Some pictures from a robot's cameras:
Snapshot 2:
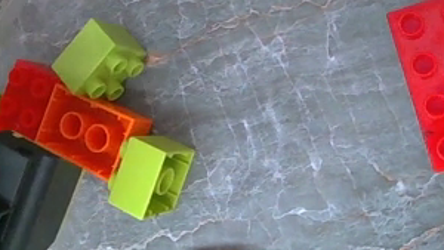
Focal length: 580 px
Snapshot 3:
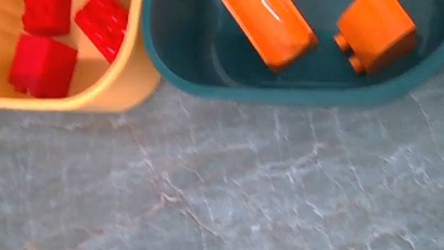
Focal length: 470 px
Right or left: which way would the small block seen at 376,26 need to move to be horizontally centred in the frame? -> left
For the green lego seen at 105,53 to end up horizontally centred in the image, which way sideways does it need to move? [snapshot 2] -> right
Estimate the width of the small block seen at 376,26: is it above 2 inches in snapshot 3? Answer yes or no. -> No.
